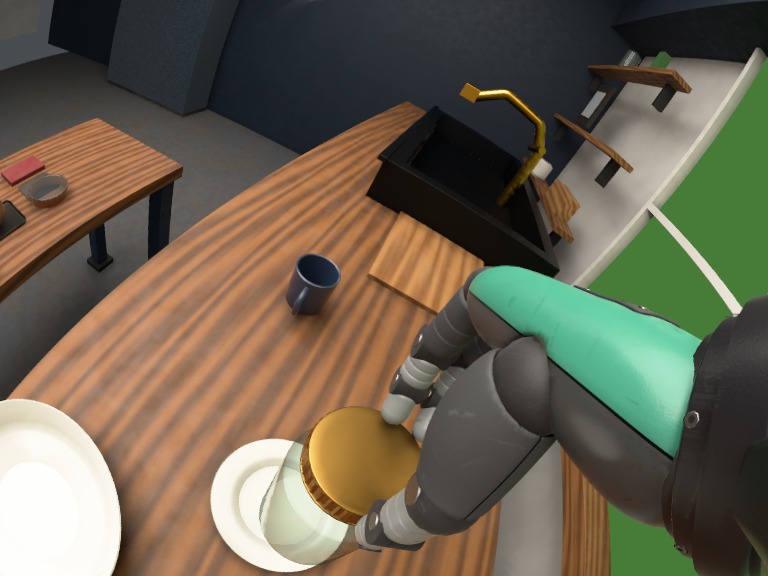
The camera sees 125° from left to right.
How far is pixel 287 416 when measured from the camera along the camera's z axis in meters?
0.525

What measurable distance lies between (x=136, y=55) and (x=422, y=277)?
13.203ft

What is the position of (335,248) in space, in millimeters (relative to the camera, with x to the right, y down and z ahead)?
(-122, -99, 875)

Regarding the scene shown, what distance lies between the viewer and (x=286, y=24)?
2576 mm

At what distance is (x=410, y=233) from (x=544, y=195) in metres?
1.404

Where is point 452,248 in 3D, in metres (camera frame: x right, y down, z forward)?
(0.223, -0.129, 1.129)

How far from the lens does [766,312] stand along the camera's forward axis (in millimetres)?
37

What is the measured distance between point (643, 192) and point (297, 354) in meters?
1.965

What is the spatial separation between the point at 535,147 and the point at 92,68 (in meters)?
5.295

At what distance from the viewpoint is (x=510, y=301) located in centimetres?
11.3

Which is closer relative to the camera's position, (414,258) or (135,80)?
(414,258)

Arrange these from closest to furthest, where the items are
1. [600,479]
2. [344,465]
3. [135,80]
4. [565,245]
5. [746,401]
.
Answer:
1. [746,401]
2. [600,479]
3. [344,465]
4. [565,245]
5. [135,80]

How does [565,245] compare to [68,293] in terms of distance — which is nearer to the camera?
[68,293]

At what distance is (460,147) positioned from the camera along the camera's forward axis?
7.516 ft

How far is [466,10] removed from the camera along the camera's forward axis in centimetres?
221.7

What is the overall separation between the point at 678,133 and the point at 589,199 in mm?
836

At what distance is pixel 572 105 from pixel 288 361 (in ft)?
10.097

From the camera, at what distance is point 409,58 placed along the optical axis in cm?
258.4

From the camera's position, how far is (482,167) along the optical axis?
2.175 metres

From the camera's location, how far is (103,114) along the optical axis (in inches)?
93.55

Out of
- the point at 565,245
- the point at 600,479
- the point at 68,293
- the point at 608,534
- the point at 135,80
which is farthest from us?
the point at 135,80

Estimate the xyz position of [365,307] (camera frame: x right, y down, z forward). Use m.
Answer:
(-0.041, 0.043, 0.780)
